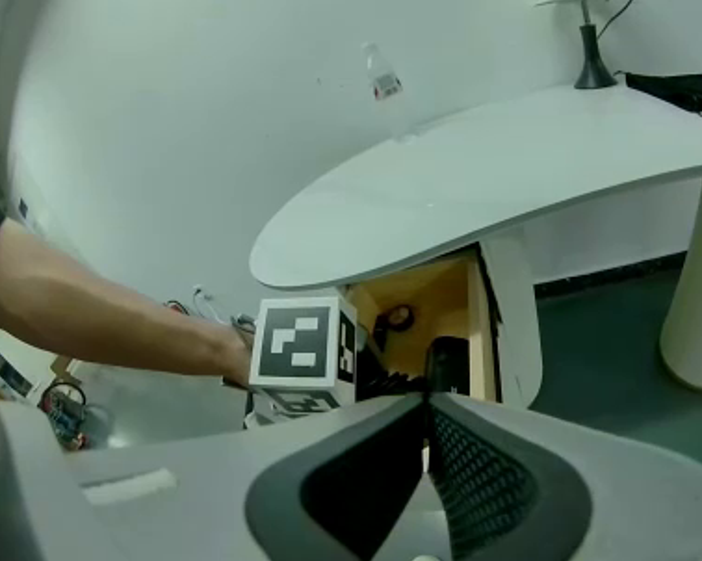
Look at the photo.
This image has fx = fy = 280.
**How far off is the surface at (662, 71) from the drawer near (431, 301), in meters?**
0.811 m.

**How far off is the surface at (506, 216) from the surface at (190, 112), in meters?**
1.064 m.

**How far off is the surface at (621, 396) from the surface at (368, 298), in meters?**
0.772 m.

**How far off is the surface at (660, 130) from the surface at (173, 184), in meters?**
1.443 m.

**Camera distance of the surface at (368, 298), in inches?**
20.0 in.

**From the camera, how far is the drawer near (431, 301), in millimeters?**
483 mm.

